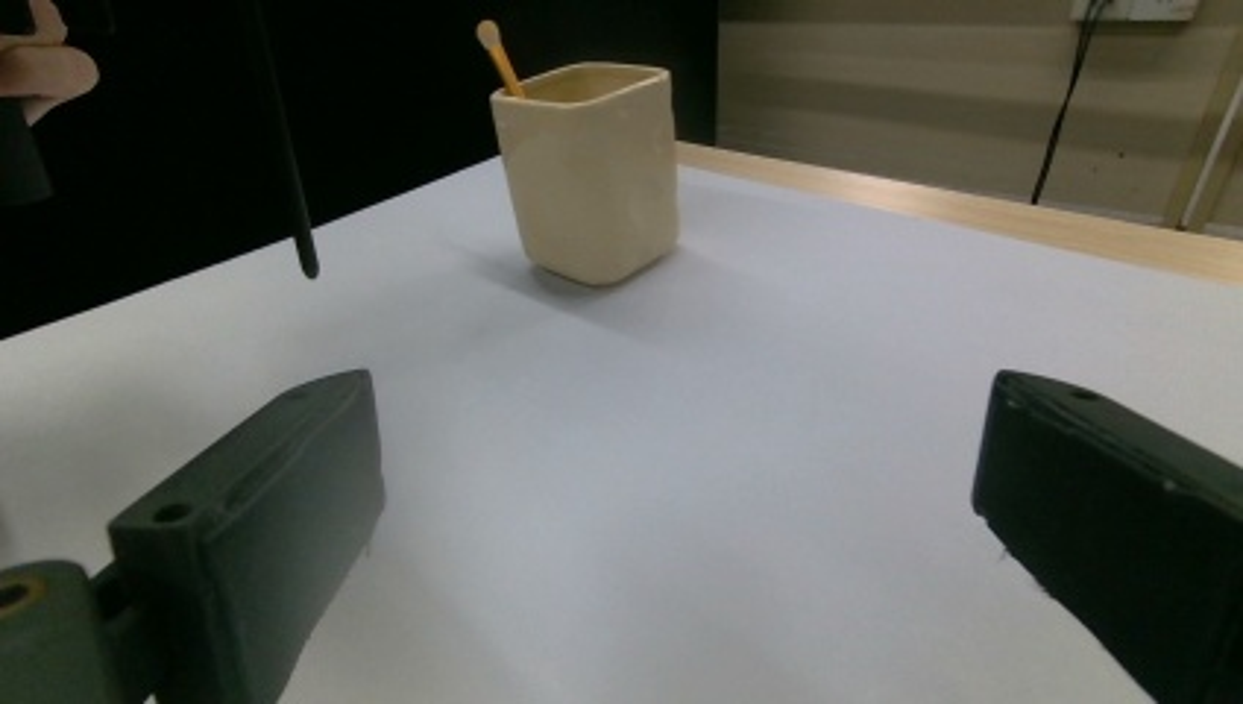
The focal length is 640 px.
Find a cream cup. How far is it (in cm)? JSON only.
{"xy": [596, 165], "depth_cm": 33.7}
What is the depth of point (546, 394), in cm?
30.9
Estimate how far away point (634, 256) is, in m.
0.380
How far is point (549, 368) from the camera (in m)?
0.327
